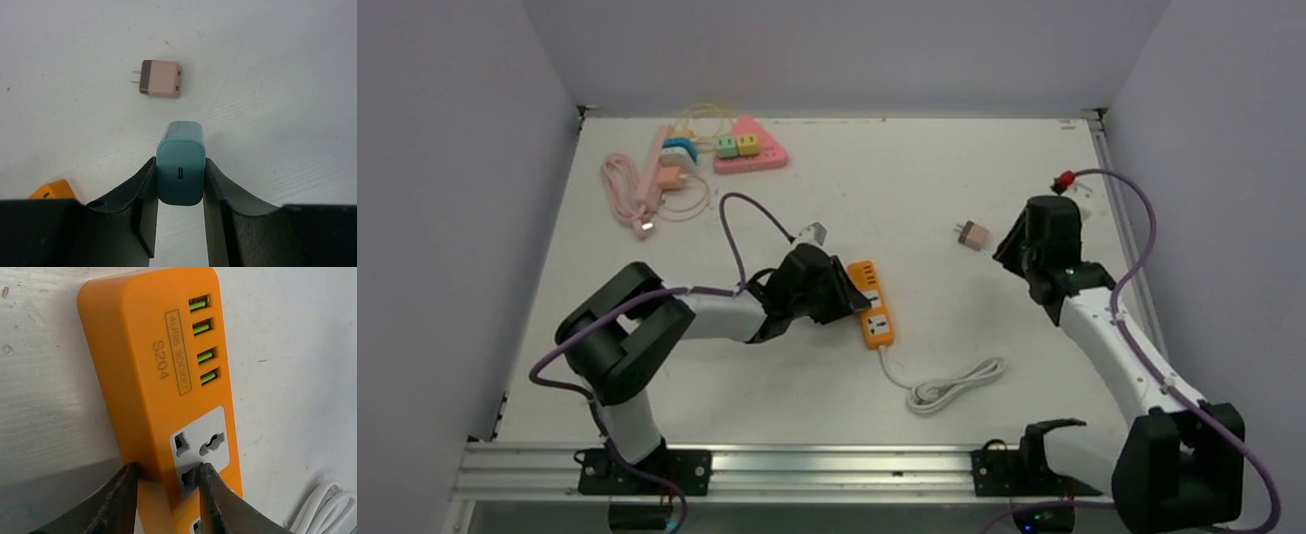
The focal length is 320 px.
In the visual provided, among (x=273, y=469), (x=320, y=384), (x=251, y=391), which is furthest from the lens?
(x=320, y=384)

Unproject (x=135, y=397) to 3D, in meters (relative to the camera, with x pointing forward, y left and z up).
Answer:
(0.119, 0.016, 0.001)

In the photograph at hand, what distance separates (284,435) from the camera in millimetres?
259

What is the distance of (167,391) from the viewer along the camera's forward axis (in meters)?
0.123

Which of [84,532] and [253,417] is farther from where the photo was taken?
[253,417]

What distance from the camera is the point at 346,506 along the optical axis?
0.323 meters

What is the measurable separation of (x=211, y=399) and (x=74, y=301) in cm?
6.7

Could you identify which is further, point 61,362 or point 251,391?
point 251,391

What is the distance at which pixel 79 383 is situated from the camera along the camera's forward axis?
0.435ft

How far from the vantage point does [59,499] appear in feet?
0.443

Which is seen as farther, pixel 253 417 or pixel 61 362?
pixel 253 417

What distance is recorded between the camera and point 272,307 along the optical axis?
213mm

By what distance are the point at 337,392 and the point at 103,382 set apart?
264mm

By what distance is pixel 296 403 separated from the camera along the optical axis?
0.262 m

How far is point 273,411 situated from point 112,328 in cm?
16.2

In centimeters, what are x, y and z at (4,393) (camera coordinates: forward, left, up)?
(11.4, 6.1, 0.3)

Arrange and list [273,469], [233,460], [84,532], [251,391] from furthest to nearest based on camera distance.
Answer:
[273,469]
[251,391]
[233,460]
[84,532]

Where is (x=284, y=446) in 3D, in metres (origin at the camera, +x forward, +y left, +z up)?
(0.263, -0.088, -0.038)

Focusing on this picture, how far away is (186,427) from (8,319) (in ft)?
0.248

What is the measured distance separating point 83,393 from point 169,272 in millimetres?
59

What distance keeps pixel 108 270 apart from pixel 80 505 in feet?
0.300

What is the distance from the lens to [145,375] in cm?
11.5

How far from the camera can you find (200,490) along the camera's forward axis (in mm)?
121
